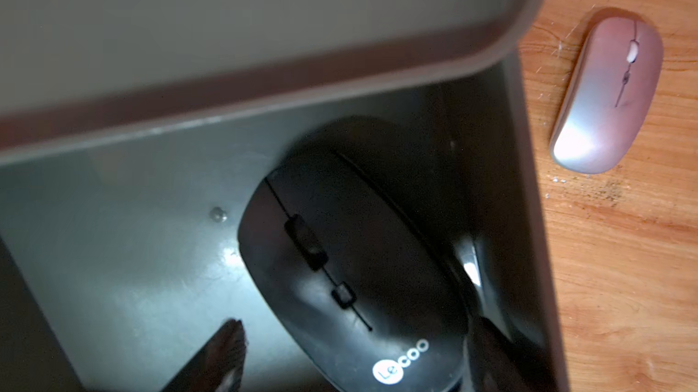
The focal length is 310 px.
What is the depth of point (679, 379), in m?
0.292
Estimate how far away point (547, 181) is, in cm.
26.4
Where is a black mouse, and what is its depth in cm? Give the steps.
Pixel: (362, 296)
Edge pixels: (292, 337), (418, 234)
Apparent span = sqrt((418 - 292)**2 + (337 - 234)**2) = 163 px
True span ~ 5.2 cm
Depth = focal length * true span / apparent span = 310 * 5.2 / 163 = 9.9 cm
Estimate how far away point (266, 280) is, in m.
0.102
